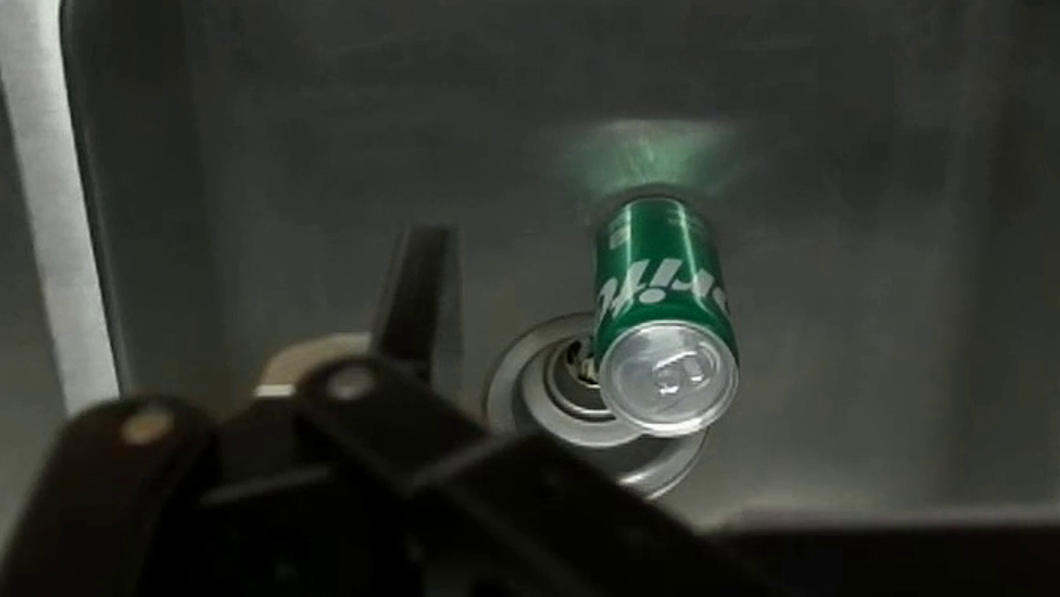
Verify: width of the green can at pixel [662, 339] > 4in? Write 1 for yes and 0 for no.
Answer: 0
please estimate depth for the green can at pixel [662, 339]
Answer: 17.0in
